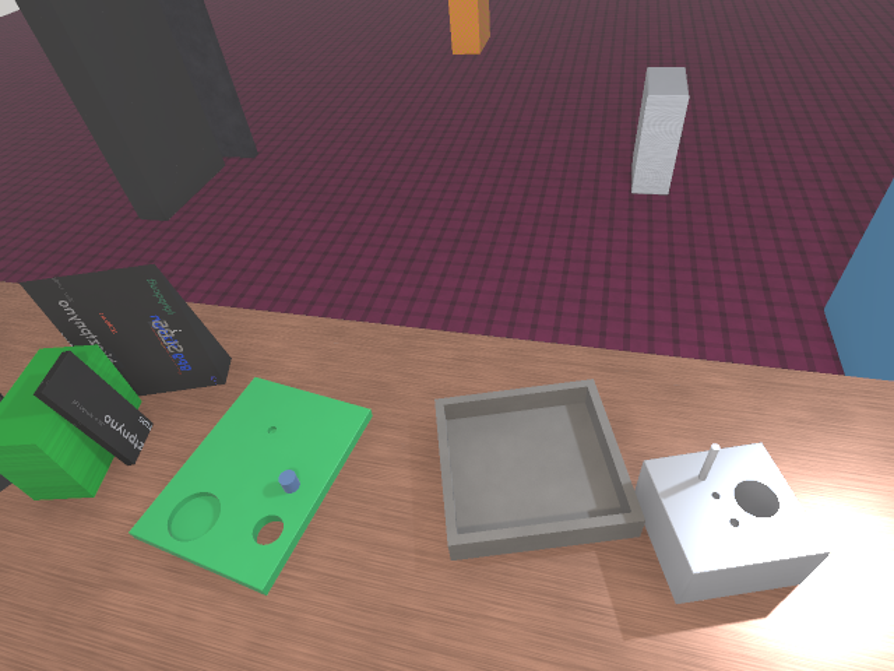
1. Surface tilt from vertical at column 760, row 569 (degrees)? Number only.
1
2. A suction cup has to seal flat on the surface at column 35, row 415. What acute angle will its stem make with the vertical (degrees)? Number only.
0
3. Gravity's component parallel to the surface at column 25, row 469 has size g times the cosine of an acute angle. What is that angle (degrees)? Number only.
0
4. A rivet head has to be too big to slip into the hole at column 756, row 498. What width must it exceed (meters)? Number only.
0.026
